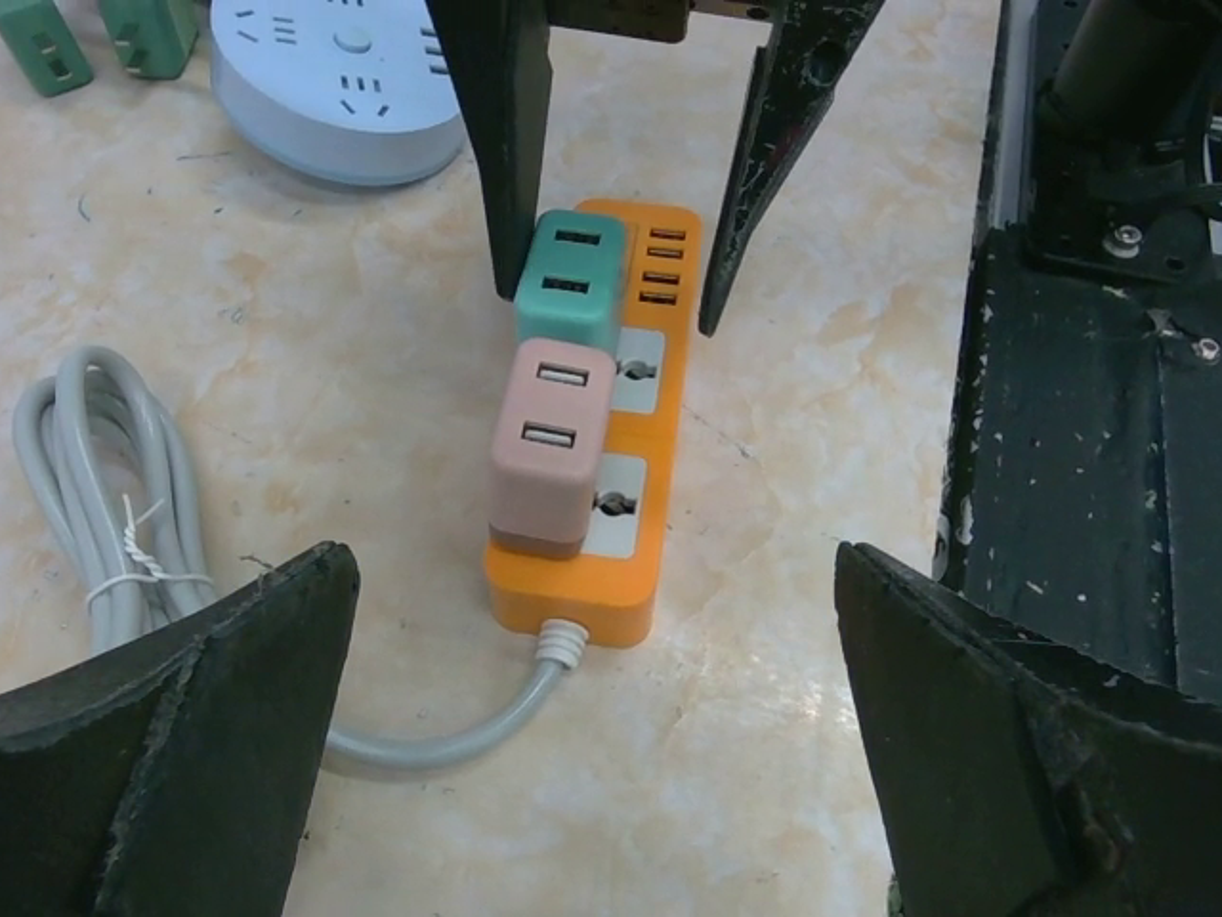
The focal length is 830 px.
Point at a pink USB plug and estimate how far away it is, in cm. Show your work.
Pixel: (558, 390)
Endpoints: (528, 553), (565, 343)
Span in the image = √((565 - 528)² + (553 - 343)²) = 213 px
Real span ≈ 5.6 cm
Depth = focal length · real span / span in the image = 830 · 5.6 / 213 = 21.8 cm
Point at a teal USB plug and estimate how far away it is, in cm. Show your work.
Pixel: (569, 287)
Endpoints: (523, 273), (624, 286)
Span in the image = √((624 - 523)² + (286 - 273)²) = 102 px
Real span ≈ 2.7 cm
Depth = focal length · real span / span in the image = 830 · 2.7 / 102 = 22.0 cm
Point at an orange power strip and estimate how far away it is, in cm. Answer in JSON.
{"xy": [592, 591], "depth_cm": 22.3}
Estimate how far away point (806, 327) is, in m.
0.313
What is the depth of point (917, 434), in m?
0.287
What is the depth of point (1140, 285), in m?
0.316
